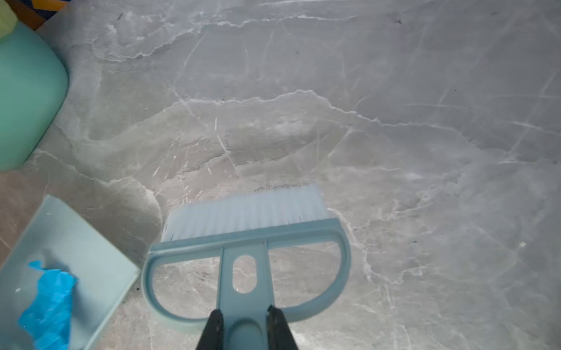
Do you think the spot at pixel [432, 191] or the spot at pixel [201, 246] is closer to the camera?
the spot at pixel [201, 246]
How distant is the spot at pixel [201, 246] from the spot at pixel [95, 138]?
about 27.3 cm
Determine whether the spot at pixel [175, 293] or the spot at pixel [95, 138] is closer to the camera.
the spot at pixel [175, 293]
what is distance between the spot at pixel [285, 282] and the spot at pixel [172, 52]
about 27.1 cm
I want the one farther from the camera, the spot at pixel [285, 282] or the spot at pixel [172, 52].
the spot at pixel [172, 52]
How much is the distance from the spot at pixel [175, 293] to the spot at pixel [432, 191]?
about 24.3 cm
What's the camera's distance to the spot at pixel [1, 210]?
about 30.0 cm
